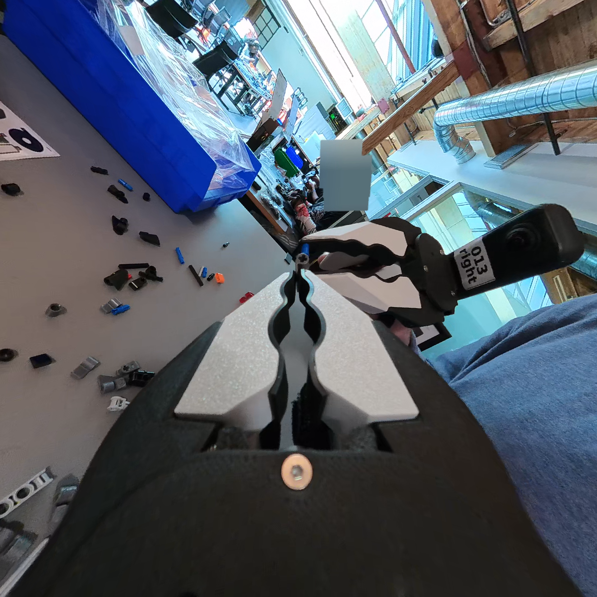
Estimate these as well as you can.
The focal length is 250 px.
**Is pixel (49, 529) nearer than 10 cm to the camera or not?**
No

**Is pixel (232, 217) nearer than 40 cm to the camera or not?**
No

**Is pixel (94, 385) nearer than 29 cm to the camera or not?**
Yes

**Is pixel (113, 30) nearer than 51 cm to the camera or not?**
Yes

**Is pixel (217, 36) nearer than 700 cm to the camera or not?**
Yes

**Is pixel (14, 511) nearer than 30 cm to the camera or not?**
Yes

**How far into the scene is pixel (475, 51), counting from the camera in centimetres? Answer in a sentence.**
It's about 286.5 cm away.

